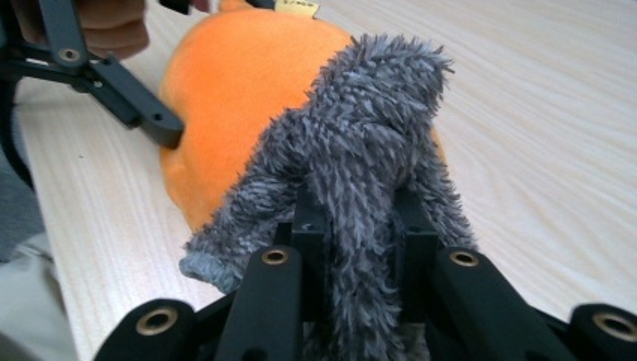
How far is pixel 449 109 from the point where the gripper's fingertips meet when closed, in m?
0.19

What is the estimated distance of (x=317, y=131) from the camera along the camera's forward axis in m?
0.09

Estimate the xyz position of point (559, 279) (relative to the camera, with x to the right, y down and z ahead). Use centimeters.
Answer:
(13.0, 5.3, 17.4)

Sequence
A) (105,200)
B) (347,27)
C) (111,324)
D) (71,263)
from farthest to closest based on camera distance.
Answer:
(347,27), (105,200), (71,263), (111,324)

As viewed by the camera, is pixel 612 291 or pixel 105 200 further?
pixel 105 200

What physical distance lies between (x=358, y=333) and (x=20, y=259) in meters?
0.36

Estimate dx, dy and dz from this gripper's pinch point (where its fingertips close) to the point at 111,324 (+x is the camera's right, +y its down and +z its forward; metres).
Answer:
(-0.114, 0.067, 0.054)

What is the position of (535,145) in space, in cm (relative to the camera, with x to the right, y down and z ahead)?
(15.7, -2.5, 23.5)

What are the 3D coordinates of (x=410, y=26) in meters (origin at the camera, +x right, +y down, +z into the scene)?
(0.099, -0.163, 0.345)

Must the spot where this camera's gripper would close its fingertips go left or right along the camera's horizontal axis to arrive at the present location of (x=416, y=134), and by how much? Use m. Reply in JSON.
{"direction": "right", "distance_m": 0.017}

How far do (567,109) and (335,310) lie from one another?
0.922 feet

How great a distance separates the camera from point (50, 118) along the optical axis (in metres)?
0.27

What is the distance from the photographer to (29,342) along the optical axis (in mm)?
249

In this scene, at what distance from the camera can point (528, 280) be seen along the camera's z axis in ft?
0.57

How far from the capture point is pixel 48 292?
10.32 inches

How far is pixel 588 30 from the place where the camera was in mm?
331

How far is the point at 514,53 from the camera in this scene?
0.31 metres

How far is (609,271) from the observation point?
17.6cm

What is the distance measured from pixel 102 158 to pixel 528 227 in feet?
0.95

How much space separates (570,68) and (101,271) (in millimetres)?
396

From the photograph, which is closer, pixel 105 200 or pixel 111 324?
pixel 111 324

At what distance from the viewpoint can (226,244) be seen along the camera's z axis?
9.7cm

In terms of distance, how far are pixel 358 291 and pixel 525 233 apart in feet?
0.54

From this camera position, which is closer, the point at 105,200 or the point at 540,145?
the point at 105,200

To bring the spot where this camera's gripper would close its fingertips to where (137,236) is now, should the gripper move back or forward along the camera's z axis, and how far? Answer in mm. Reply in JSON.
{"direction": "forward", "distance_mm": 84}

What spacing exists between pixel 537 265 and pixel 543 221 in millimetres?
32

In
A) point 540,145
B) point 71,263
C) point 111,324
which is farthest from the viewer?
point 540,145
